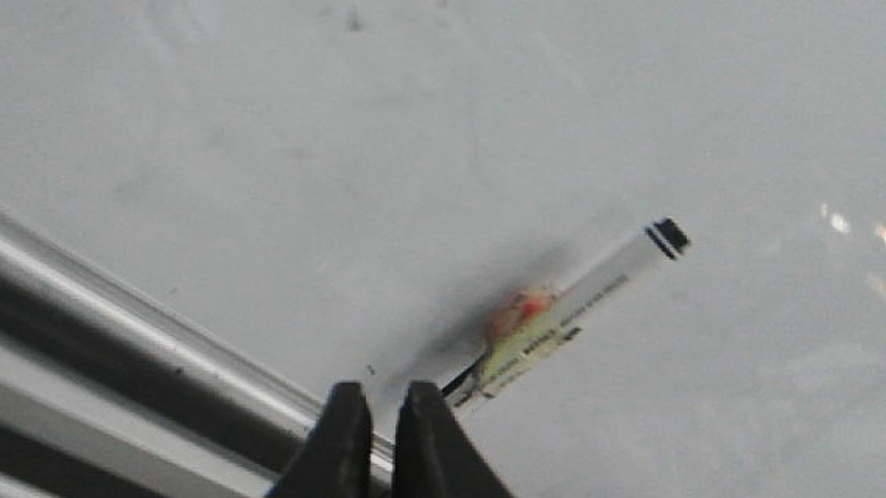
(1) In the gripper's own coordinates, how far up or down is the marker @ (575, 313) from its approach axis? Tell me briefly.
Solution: You'd move 6 cm down.
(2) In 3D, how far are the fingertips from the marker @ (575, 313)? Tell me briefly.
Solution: The gap is 18 cm.
